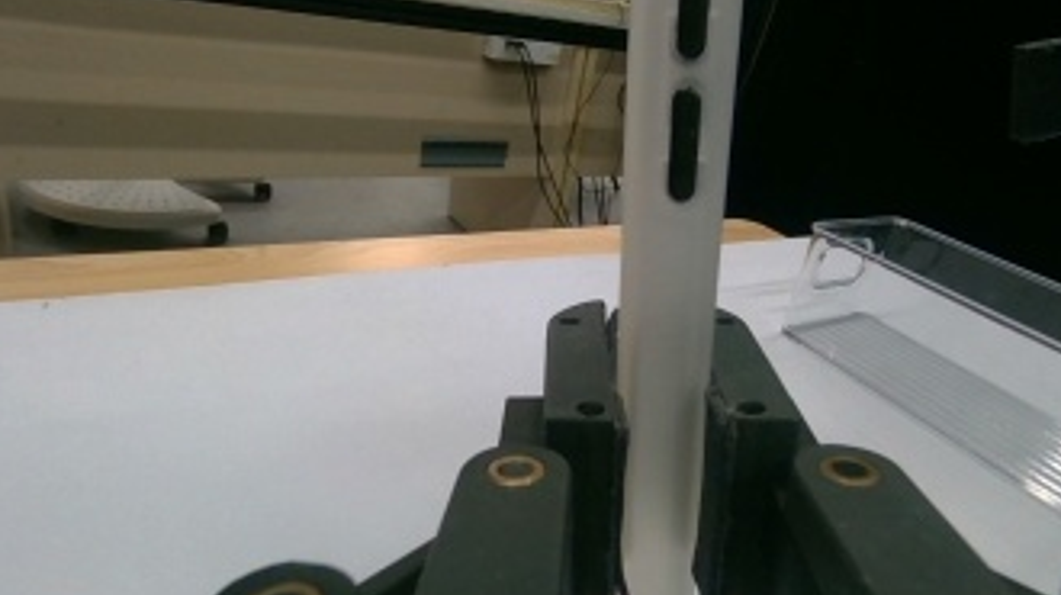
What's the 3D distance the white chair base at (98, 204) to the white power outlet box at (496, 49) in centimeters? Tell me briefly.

Close to 101.8 cm.

